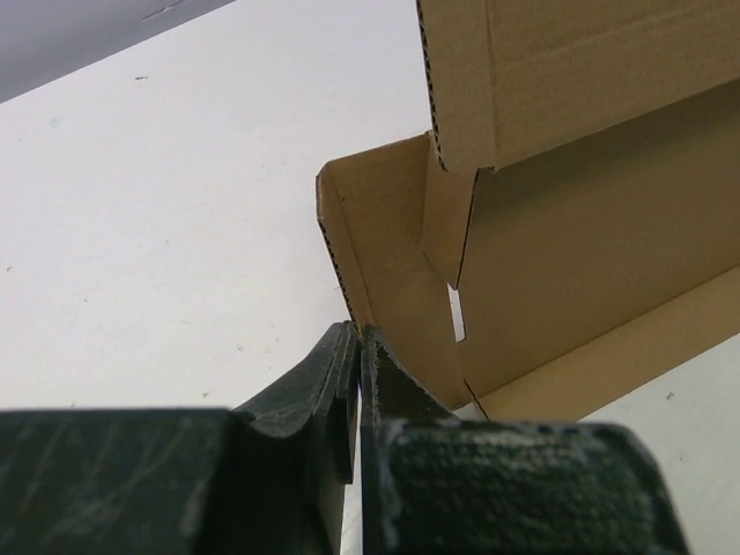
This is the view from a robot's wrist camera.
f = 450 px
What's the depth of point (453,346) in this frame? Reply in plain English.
188 mm or so.
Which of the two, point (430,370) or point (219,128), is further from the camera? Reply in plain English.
Point (219,128) is further away.
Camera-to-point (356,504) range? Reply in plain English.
About 191 mm.
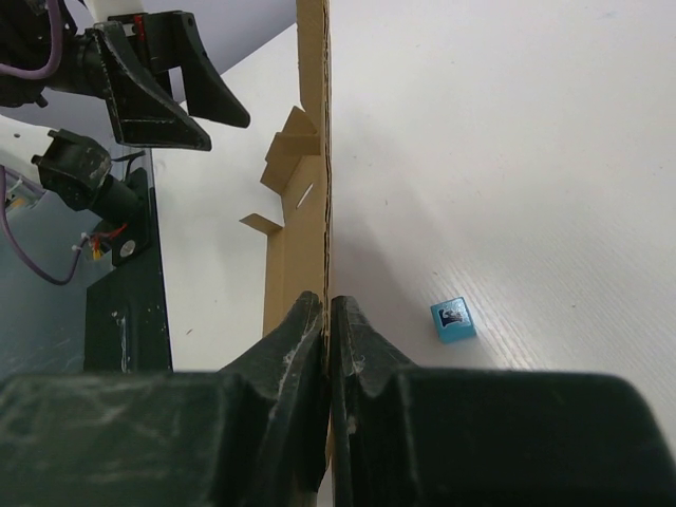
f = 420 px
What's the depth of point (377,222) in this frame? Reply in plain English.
446 mm or so.
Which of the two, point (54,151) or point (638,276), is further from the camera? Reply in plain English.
Point (54,151) is further away.
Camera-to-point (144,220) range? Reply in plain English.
About 631 mm.
